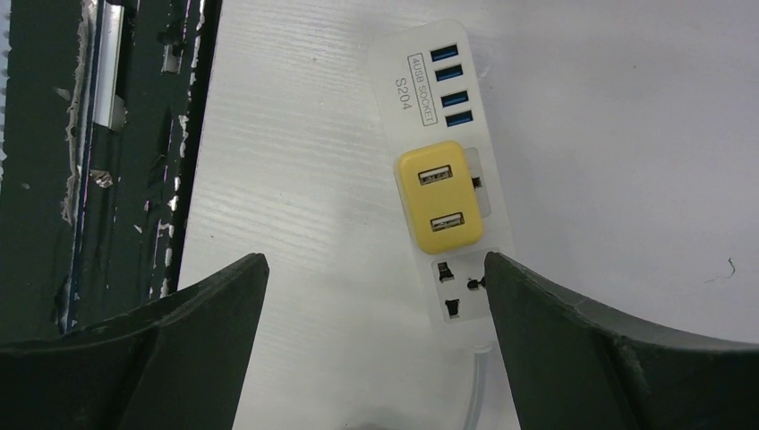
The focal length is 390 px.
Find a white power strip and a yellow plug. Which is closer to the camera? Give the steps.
White power strip: pixel (420, 58), depth ~ 18.1 cm
Yellow plug: pixel (433, 178), depth ~ 14.5 cm
Depths: 14.5 < 18.1
Answer: yellow plug
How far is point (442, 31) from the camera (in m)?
0.179
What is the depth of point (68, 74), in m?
0.226
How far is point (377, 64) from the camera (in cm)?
18.4
